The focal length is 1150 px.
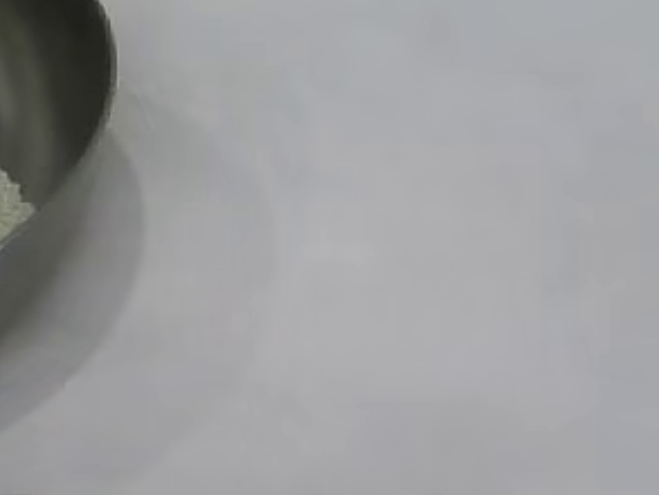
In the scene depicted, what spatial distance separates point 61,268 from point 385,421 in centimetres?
12.4

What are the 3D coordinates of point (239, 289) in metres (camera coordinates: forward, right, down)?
(0.391, -0.031, 0.014)

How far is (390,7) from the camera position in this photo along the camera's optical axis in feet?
1.61

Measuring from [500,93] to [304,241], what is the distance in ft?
0.35

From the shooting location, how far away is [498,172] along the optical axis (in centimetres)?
43.1

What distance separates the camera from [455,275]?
399 millimetres

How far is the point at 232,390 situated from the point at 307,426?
0.03 m

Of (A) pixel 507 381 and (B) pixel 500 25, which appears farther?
(B) pixel 500 25

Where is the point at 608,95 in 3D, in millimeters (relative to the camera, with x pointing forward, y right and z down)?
(459, 106, -58)

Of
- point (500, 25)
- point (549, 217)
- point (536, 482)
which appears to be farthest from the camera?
point (500, 25)

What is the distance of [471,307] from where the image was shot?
39.0 centimetres

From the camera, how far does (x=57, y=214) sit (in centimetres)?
32.7

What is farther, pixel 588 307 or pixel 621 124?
pixel 621 124

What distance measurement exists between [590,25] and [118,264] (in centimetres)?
22.1

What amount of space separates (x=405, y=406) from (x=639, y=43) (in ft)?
0.66

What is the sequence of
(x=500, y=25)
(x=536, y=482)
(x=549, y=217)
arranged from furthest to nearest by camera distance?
1. (x=500, y=25)
2. (x=549, y=217)
3. (x=536, y=482)

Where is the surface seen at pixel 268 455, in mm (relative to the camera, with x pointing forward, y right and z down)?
(349, -18, 64)

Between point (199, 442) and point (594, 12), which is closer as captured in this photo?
point (199, 442)

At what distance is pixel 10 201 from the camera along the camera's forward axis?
0.40 m

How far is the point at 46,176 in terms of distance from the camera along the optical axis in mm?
394

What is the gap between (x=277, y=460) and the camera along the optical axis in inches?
13.74

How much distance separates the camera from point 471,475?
0.35m

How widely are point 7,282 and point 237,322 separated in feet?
0.28
